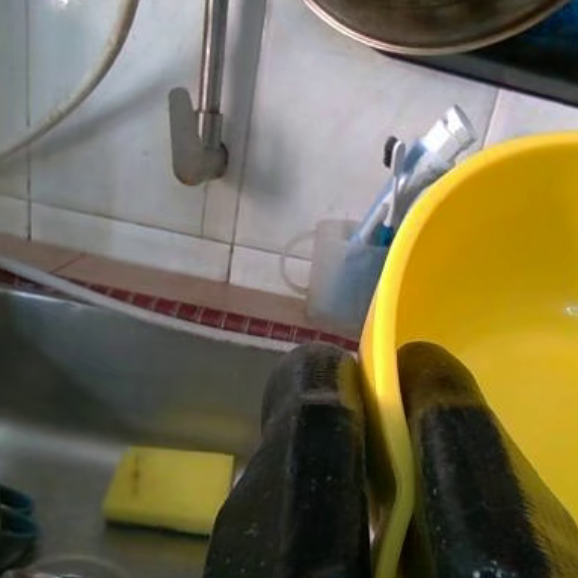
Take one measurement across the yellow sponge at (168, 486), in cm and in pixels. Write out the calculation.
Actual size ~ 6.4 cm
Endpoints: (162, 525), (174, 449)
Size in the image = sqrt((174 - 162)**2 + (525 - 449)**2) = 77 px
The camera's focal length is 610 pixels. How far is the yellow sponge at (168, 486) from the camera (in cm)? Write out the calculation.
Depth = focal length * actual size / size in the image = 610 * 6.4 / 77 = 50.7 cm
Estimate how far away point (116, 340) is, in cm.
48.4
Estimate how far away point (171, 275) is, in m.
0.543
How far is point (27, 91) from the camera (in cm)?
50.2
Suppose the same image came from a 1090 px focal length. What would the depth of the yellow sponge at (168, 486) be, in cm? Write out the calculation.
Depth = focal length * actual size / size in the image = 1090 * 6.4 / 77 = 90.6 cm
